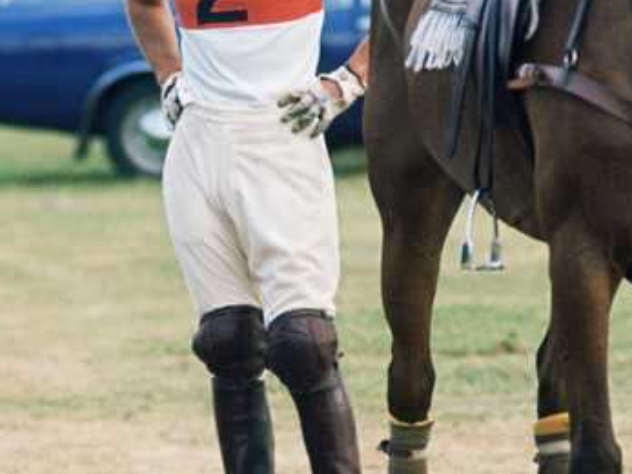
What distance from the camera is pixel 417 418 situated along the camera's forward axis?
1249 centimetres

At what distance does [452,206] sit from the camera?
1277cm

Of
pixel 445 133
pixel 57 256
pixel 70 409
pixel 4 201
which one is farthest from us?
pixel 4 201

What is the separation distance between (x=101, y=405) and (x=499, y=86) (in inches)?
300

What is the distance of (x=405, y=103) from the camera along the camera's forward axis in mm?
12679

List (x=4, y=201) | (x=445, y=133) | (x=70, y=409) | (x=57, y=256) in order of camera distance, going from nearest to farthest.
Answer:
(x=445, y=133), (x=70, y=409), (x=57, y=256), (x=4, y=201)

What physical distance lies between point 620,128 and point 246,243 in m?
2.70

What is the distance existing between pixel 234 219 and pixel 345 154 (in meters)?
22.5

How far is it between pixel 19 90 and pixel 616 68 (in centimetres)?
2223

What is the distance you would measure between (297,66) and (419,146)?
44cm

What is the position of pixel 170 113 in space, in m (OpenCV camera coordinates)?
(-0.43, -0.36, 13.04)

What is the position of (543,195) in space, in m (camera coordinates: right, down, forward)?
(0.54, -0.10, 10.52)

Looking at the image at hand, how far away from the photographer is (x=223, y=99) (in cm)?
1271

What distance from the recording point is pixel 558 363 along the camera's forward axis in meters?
12.0

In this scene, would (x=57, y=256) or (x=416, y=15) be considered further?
(x=57, y=256)

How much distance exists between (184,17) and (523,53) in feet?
7.27

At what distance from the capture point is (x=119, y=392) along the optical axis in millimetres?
19009

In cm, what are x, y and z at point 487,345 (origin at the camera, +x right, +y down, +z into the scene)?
(79, 50, 2053)

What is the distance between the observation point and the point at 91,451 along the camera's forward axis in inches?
664

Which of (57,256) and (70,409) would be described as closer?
(70,409)

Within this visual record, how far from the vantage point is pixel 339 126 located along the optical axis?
31855mm

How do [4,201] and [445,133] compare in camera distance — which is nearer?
[445,133]

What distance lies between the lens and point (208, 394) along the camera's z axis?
18733 mm
